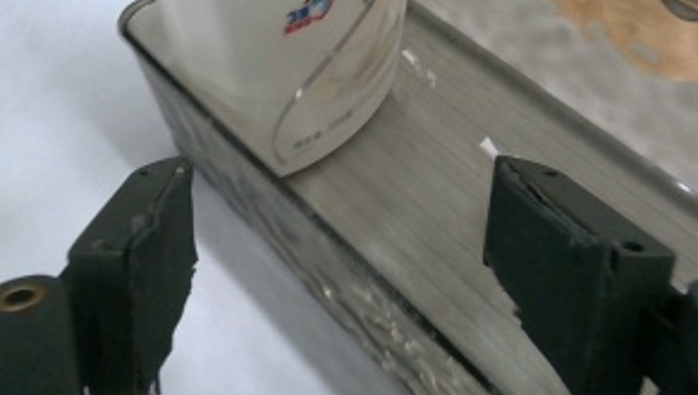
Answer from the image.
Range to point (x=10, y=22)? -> Somewhere near 26.2 cm.
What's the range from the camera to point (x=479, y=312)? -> Roughly 20.7 cm from the viewpoint.
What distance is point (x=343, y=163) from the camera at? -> 23.2 cm from the camera.
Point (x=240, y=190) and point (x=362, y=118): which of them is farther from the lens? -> Looks like point (x=362, y=118).
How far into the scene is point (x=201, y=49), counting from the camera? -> Somewhere near 15.1 cm.
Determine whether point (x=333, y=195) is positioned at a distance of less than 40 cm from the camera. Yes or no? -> yes
